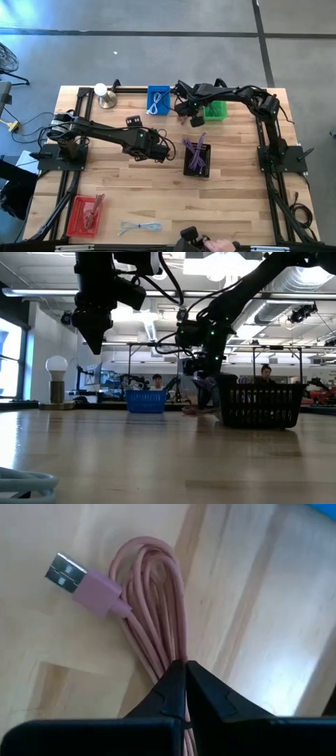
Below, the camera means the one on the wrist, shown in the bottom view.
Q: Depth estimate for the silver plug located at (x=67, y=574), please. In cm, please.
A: 9.7 centimeters
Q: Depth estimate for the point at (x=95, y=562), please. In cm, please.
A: 10.5 centimeters
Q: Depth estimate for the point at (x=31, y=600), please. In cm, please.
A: 10.1 centimeters
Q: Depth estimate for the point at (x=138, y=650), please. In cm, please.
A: 11.5 centimeters
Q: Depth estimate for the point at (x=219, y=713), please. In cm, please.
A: 6.0 centimeters
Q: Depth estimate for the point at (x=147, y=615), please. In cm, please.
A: 10.9 centimeters
